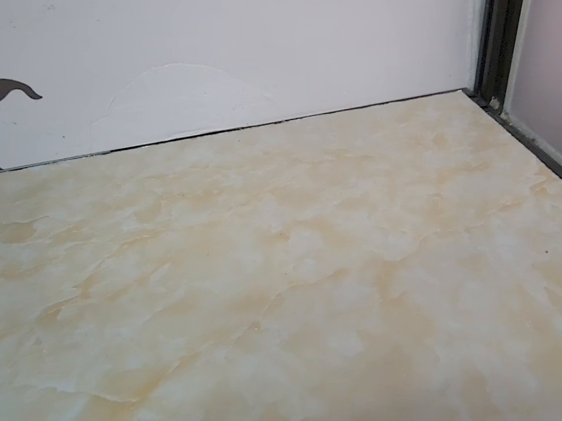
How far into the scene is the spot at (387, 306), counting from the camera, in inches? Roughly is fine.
10 in
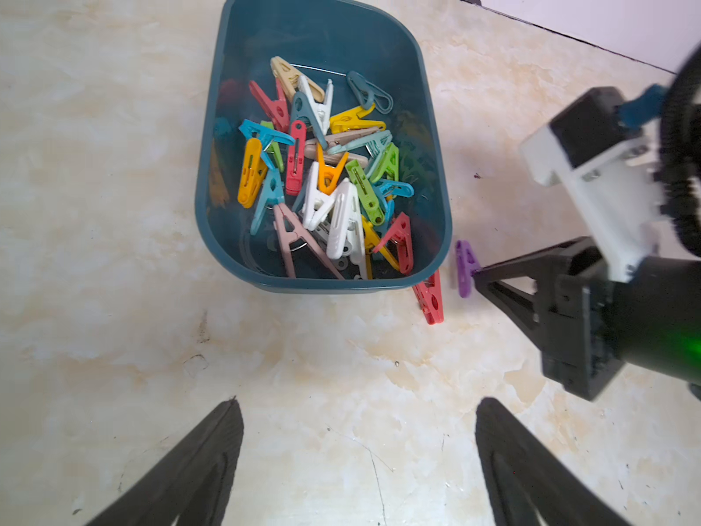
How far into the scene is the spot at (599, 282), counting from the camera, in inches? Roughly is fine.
6 in
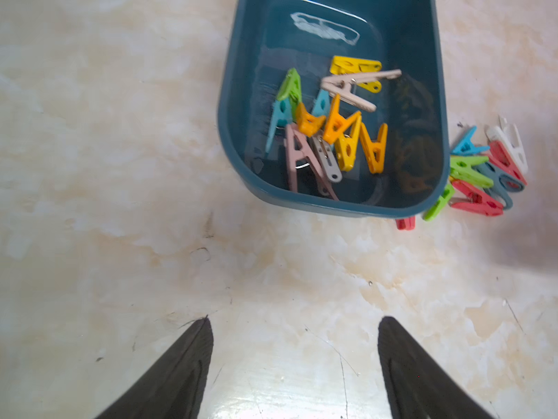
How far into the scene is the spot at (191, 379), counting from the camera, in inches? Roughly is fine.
3 in
